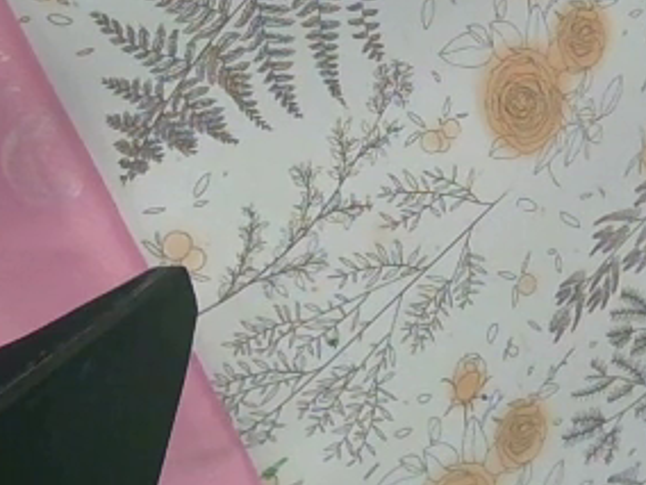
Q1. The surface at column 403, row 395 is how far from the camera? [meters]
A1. The surface at column 403, row 395 sits about 0.35 meters away.

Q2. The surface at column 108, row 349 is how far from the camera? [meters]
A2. The surface at column 108, row 349 sits about 0.12 meters away.

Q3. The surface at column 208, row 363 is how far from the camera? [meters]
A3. The surface at column 208, row 363 sits about 0.32 meters away.

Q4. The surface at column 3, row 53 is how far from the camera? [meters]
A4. The surface at column 3, row 53 sits about 0.27 meters away.

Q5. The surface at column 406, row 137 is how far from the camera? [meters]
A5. The surface at column 406, row 137 sits about 0.34 meters away.

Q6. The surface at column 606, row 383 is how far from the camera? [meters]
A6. The surface at column 606, row 383 sits about 0.40 meters away.

